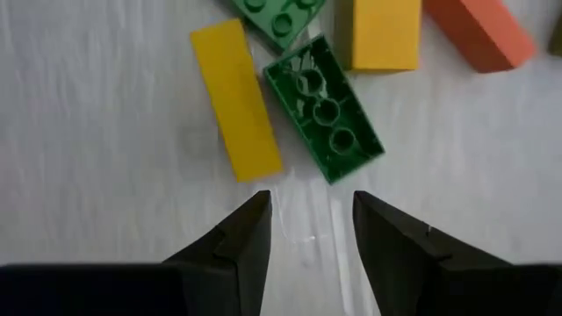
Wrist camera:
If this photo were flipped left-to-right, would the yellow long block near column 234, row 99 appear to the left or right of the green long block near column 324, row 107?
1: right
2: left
1: right

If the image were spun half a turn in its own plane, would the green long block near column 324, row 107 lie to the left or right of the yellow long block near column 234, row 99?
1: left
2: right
1: left

